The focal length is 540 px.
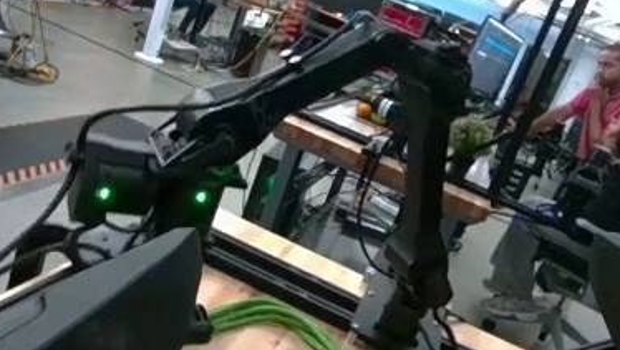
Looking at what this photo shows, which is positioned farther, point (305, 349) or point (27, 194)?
point (27, 194)

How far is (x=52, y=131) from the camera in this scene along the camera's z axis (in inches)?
123.77

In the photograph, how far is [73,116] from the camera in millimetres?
3449

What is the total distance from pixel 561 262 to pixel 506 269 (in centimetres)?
33.8

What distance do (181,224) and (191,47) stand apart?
5315 mm

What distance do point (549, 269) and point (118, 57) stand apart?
418.4 cm

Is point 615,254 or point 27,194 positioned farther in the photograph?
point 27,194

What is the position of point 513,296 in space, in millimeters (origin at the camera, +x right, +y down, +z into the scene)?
(988, 588, 2540)

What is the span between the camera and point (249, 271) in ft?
2.534

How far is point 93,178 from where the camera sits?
1.523 ft

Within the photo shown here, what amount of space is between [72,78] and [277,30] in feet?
7.302

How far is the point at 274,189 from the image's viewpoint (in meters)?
2.114

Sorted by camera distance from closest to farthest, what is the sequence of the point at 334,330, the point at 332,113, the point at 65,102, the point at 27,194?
the point at 334,330
the point at 332,113
the point at 27,194
the point at 65,102

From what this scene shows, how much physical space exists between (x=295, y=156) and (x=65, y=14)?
4.526m

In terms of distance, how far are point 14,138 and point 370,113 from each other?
6.389 feet

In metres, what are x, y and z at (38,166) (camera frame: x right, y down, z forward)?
(-1.315, -0.042, 2.734)

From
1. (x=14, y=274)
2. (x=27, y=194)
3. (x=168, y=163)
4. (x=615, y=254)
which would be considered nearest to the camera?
(x=615, y=254)

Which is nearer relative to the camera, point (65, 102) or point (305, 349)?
point (305, 349)

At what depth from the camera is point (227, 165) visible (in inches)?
19.81

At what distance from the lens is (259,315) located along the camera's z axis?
700mm

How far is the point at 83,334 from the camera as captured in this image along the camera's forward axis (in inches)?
2.79

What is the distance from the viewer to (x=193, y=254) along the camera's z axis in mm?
106

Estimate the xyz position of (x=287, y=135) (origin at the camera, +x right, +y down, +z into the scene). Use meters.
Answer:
(-0.069, -0.130, 1.763)
